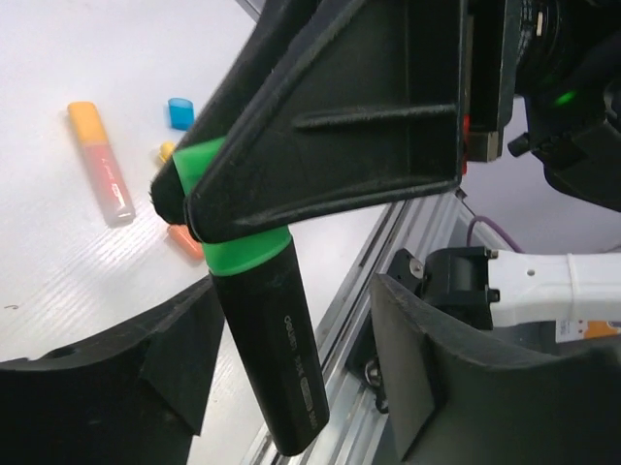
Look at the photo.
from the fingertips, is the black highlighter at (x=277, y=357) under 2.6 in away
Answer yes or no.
yes
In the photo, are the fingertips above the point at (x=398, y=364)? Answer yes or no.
yes
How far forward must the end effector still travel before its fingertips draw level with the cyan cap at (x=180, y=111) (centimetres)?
27.8 cm
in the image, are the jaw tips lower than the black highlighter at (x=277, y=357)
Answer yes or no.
no
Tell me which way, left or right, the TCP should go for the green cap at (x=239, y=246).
left
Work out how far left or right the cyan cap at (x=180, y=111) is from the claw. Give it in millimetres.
left by 135 mm
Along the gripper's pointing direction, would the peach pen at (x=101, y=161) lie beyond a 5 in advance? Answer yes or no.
yes
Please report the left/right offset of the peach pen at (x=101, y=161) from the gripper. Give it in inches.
left by 7.2 in
